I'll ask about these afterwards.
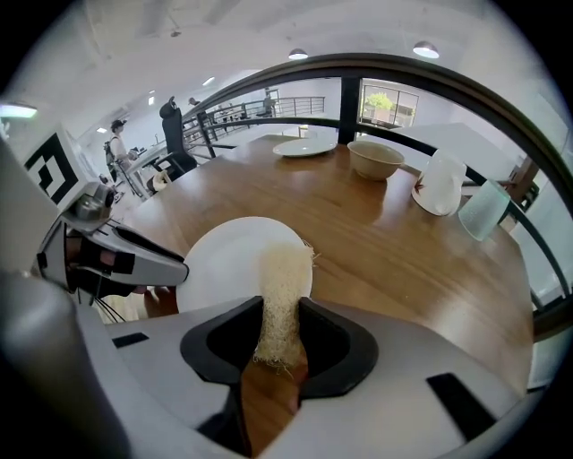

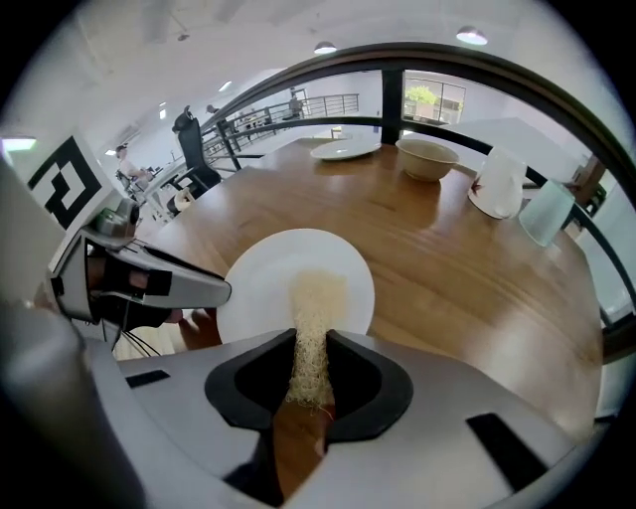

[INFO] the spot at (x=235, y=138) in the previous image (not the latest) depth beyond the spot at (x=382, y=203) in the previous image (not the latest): 294.5 cm
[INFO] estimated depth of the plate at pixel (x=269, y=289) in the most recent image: 14.7 cm
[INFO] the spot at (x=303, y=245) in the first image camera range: 14.9 cm
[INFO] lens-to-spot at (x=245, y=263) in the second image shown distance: 16.3 cm
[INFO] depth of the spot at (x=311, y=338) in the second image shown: 9.4 cm
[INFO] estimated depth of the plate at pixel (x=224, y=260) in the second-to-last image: 15.2 cm
